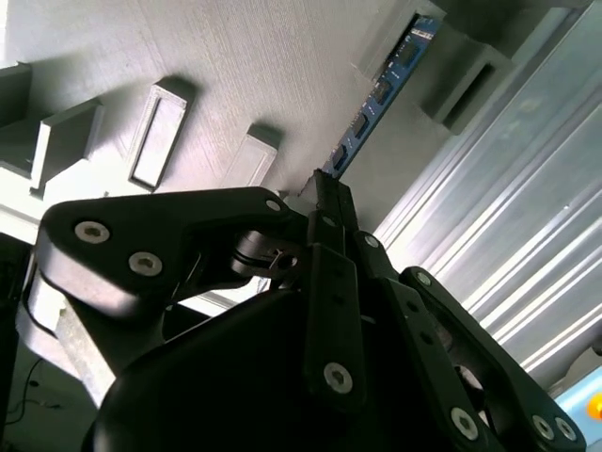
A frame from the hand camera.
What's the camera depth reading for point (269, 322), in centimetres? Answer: Maybe 8.0 centimeters.
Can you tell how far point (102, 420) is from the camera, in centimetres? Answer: The depth is 5.2 centimeters.
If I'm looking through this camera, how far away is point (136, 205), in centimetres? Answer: It's about 8.8 centimeters away.
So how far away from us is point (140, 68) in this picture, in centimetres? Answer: Around 17.4 centimeters.
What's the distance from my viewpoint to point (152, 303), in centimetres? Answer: Around 7.1 centimeters.
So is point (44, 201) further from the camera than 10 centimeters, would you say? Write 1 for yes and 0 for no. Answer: 1
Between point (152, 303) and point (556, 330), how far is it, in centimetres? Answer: I'd say 29.1 centimeters.
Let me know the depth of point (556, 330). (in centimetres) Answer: It's 26.3 centimeters away.
